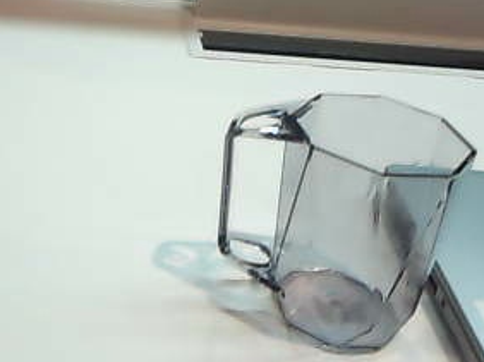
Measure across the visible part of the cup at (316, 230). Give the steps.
Actual size ≈ 11.5 cm
Endpoints: (283, 318), (368, 97)
Size in pixels = sqrt((368 - 283)^2 + (318 - 97)^2) = 237 px
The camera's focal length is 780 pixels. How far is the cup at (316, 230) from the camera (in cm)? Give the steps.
Depth = focal length * actual size / size in pixels = 780 * 11.5 / 237 = 37.8 cm
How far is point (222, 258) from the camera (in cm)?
42.3
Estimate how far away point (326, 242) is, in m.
0.343
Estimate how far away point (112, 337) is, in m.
0.362
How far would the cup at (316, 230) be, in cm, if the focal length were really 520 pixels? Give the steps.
Depth = focal length * actual size / size in pixels = 520 * 11.5 / 237 = 25.2 cm
